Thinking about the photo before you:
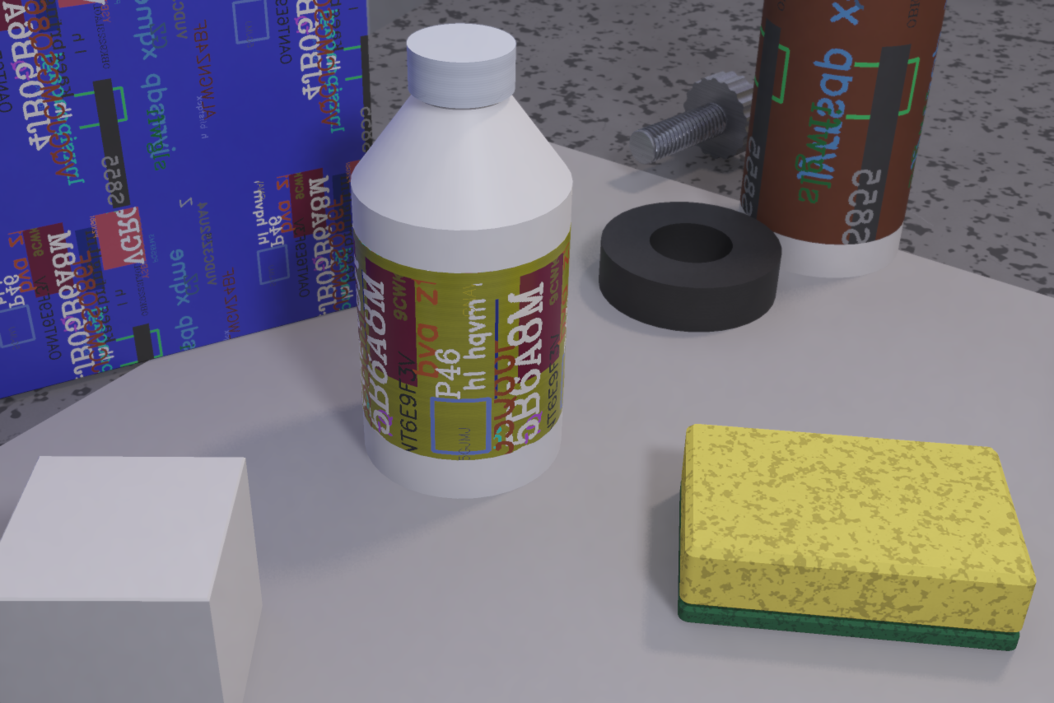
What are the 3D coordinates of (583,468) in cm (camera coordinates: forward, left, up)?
(43.3, -1.8, -3.7)

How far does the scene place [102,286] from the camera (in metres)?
0.456

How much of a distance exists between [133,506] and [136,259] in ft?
0.485

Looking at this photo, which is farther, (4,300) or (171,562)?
(4,300)

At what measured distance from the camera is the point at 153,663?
0.315 m

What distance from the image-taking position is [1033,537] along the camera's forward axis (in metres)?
0.410

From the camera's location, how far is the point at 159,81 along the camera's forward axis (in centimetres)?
43.0

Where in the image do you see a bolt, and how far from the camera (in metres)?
(701, 122), 0.608 metres

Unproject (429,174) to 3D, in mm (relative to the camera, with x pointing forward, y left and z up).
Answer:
(370, 27, 48)

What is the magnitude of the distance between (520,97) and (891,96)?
0.781 ft

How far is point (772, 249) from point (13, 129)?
0.897 feet

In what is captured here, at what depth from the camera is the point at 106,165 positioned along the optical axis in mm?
435

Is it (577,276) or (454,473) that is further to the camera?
(577,276)

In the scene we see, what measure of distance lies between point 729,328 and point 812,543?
153 mm

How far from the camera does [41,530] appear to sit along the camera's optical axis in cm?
32.3

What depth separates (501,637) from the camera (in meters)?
0.370

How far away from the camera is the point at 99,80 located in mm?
421

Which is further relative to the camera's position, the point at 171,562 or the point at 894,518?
the point at 894,518
